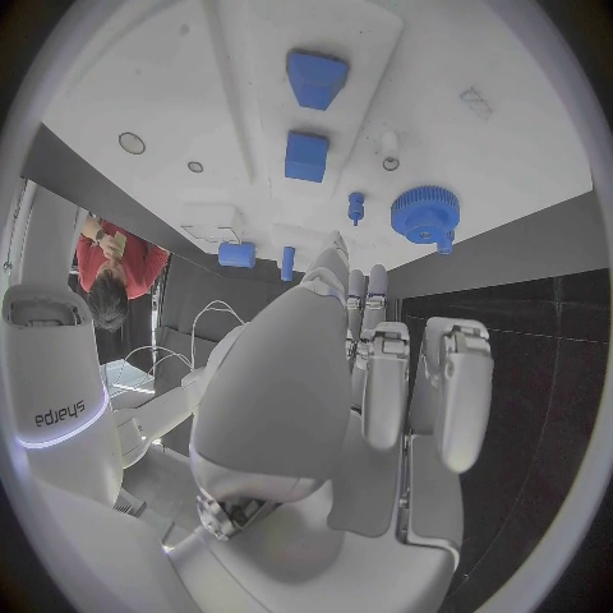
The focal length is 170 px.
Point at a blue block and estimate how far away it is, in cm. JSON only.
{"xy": [305, 153], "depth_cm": 7.6}
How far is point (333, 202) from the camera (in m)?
0.14
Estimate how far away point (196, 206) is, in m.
0.16
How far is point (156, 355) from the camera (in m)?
0.99
